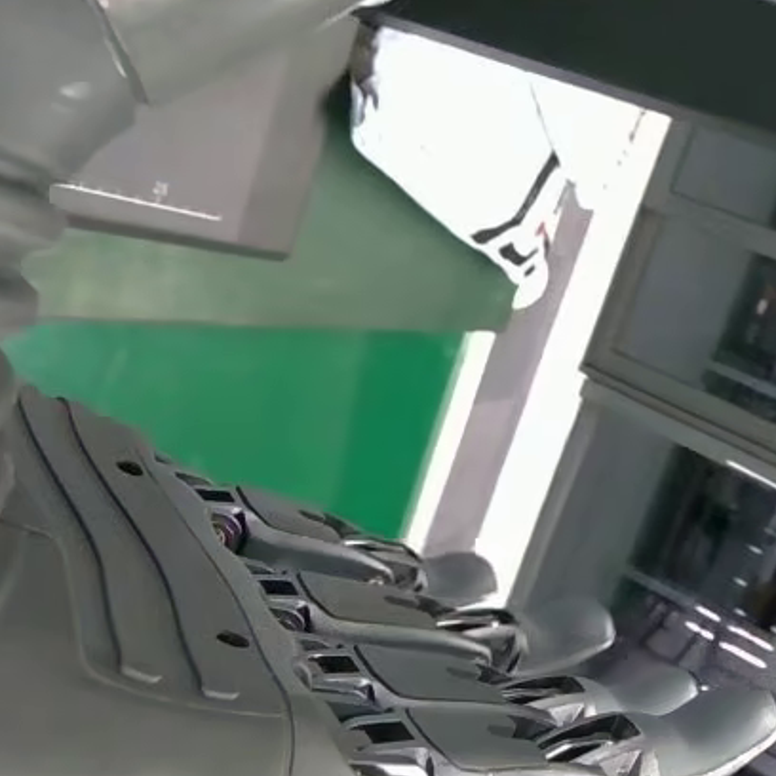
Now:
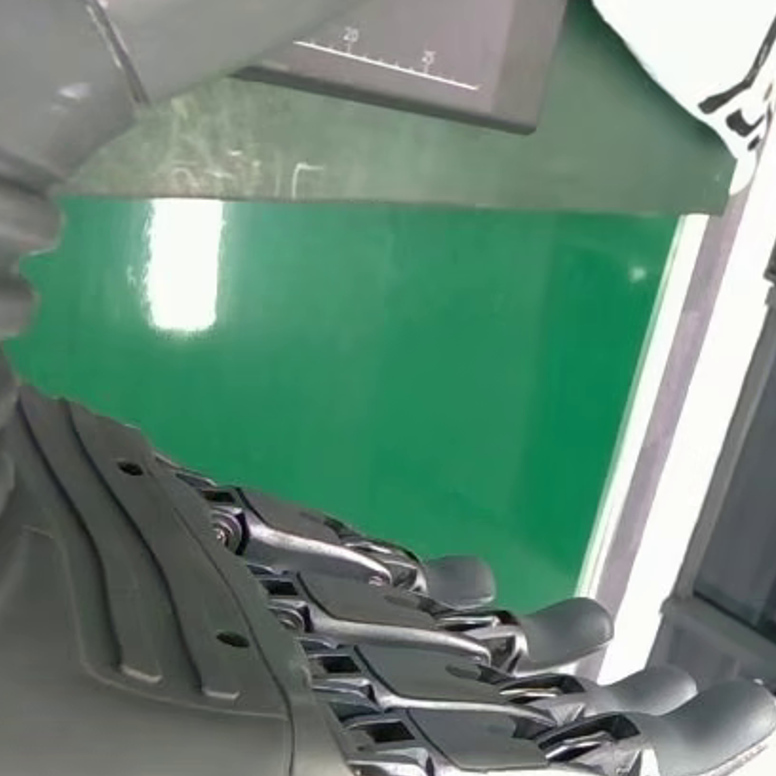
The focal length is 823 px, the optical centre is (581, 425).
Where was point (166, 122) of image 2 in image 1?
out of view
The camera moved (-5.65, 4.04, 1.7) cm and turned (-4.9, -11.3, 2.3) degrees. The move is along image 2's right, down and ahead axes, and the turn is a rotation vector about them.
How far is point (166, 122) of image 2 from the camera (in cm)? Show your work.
Same point in image 1: out of view, so can't triangulate
Estimated depth: about 35.5 cm
